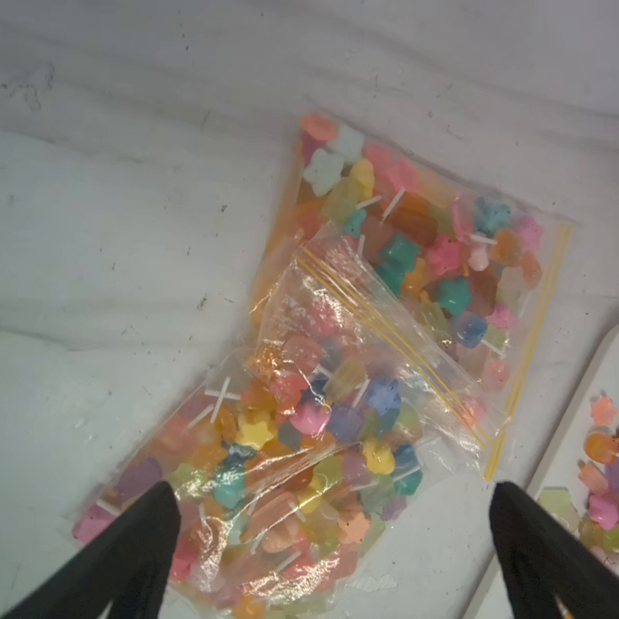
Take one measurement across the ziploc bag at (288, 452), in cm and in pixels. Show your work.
True span ≈ 14.8 cm
Edges: (203, 383), (384, 530)
Span in pixels = √((384 − 203)² + (530 − 383)²) = 233 px
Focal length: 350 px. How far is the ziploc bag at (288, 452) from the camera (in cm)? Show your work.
Depth = focal length × true span ÷ span in pixels = 350 × 14.8 ÷ 233 = 22.2 cm
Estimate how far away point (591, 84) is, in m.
0.246
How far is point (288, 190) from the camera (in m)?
0.201
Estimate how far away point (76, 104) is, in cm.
17.3
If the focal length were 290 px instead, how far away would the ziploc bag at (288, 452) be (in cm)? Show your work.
Depth = focal length × true span ÷ span in pixels = 290 × 14.8 ÷ 233 = 18.4 cm
